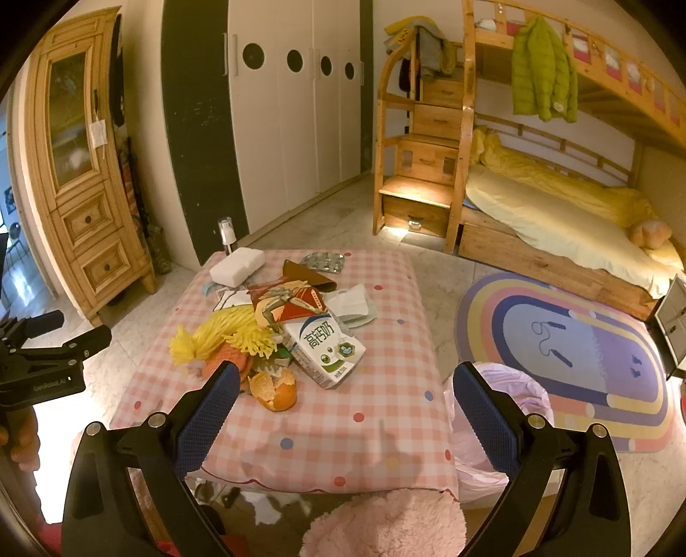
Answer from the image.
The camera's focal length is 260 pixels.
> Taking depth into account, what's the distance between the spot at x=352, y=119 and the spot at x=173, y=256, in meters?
1.828 meters
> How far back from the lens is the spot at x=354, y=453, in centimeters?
24.7 centimeters
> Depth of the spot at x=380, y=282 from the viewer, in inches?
19.1 inches
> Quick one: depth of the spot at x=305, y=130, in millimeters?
1536 millimeters
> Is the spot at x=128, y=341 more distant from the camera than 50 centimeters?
yep
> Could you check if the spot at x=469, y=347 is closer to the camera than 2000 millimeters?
yep
